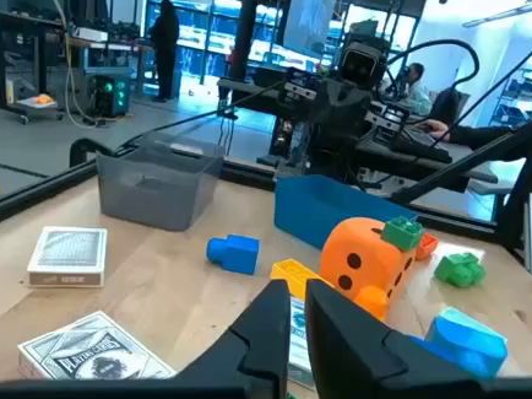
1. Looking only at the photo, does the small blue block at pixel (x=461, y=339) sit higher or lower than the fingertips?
Lower.
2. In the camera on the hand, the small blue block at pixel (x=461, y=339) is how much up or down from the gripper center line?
Down 16.9 centimetres.
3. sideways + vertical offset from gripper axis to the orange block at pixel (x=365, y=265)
Right 10.2 centimetres, then down 12.6 centimetres.
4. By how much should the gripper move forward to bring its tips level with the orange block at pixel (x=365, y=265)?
Approximately 27.3 centimetres.
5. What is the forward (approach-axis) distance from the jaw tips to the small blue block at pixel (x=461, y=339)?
Approximately 20.8 centimetres.
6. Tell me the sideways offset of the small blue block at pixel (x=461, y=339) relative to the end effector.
Right 17.8 centimetres.
